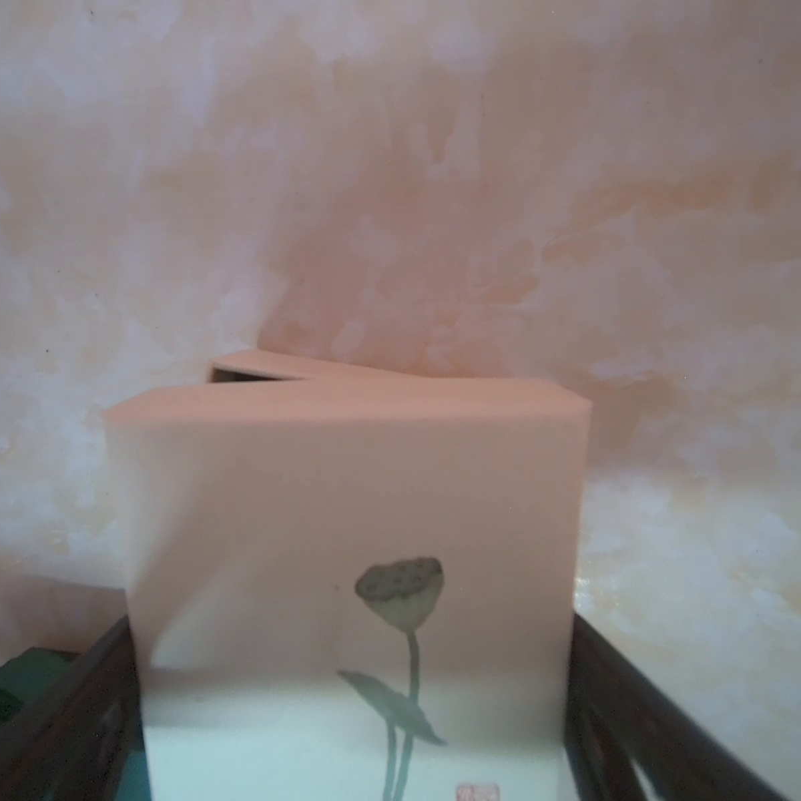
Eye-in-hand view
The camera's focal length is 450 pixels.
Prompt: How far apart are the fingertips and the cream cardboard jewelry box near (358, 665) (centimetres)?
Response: 2 centimeters

